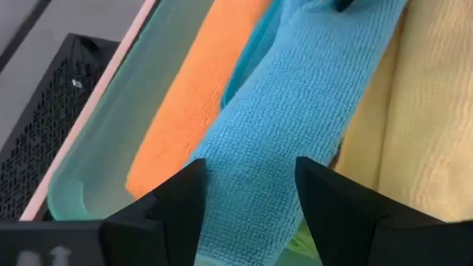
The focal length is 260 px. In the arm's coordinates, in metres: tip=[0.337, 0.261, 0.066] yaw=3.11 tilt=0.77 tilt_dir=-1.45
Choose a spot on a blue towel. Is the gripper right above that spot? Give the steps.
Blue towel: pixel (282, 120)
Spot straight below the gripper: (249, 169)
Error right in the image ≈ 0.015 m
Error up in the image ≈ 0.021 m
Image right, in the arm's axes = (cos(yaw), sin(yaw)) = (cos(3.11), sin(3.11)) = (-1.000, 0.032)
Image up, in the arm's axes = (-sin(yaw), cos(yaw)) = (-0.032, -1.000)
Move = error right × image right + error up × image up = 0.015 × (-1.000, 0.032) + 0.021 × (-0.032, -1.000) = (-0.016, -0.021) m
Goal = tip + move = (0.337, 0.261) + (-0.016, -0.021) = (0.321, 0.240) m
Distance to move = √((-0.016)² + (-0.021)²) = 0.026 m
Lined up (within 0.02 m)? 0.026 ≥ 0.02, so no
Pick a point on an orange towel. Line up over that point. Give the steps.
Orange towel: pixel (187, 112)
Spot straight below the gripper: (249, 169)
Error right in the image ≈ -0.037 m
Error up in the image ≈ 0.043 m
Image right, in the arm's axes = (cos(yaw), sin(yaw)) = (cos(3.11), sin(3.11)) = (-1.000, 0.032)
Image up, in the arm's axes = (-sin(yaw), cos(yaw)) = (-0.032, -1.000)
Move = error right × image right + error up × image up = -0.037 × (-1.000, 0.032) + 0.043 × (-0.032, -1.000) = (0.036, -0.044) m
Goal = tip + move = (0.337, 0.261) + (0.036, -0.044) = (0.373, 0.217) m
Distance to move = √(0.036² + (-0.044)²) = 0.057 m
Lined up already (within 0.02 m)? 0.057 ≥ 0.02, so no
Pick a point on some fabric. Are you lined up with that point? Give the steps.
Fabric: pixel (430, 157)
Spot straight below the gripper: (249, 169)
Error right in the image ≈ 0.071 m
Error up in the image ≈ 0.001 m
Image right, in the arm's axes = (cos(yaw), sin(yaw)) = (cos(3.11), sin(3.11)) = (-1.000, 0.032)
Image up, in the arm's axes = (-sin(yaw), cos(yaw)) = (-0.032, -1.000)
Move = error right × image right + error up × image up = 0.071 × (-1.000, 0.032) + 0.001 × (-0.032, -1.000) = (-0.071, 0.001) m
Goal = tip + move = (0.337, 0.261) + (-0.071, 0.001) = (0.266, 0.262) m
Distance to move = √((-0.071)² + 0.001²) = 0.071 m
Lined up (within 0.02 m)? 0.071 ≥ 0.02, so no
